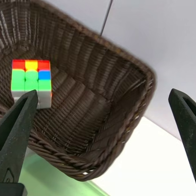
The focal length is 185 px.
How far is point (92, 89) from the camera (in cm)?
35.0
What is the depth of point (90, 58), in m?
0.32
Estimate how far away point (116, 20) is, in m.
0.27
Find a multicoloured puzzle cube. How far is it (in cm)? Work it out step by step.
Position in the image: (31, 81)
Edges: (11, 83), (51, 84)
Size in pixels = √((51 − 11)² + (84 − 83)²) = 40 px
True size ≈ 5.4 cm
Distance = focal length × true size / size in pixels = 185 × 5.4 / 40 = 25.0 cm
